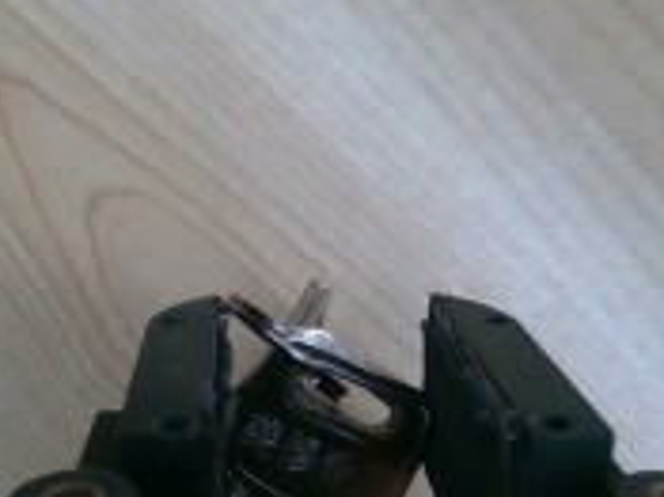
Operator: what depth is pixel <267, 20> at
I need it in centimeters. Number only.
Robot: 15.1
Operator: what depth is the silver key near <324, 457> at
I need it in centimeters. Number only.
Robot: 10.1
Operator: what depth is pixel <157, 73> at
I need it in centimeters. Number only.
Robot: 14.8
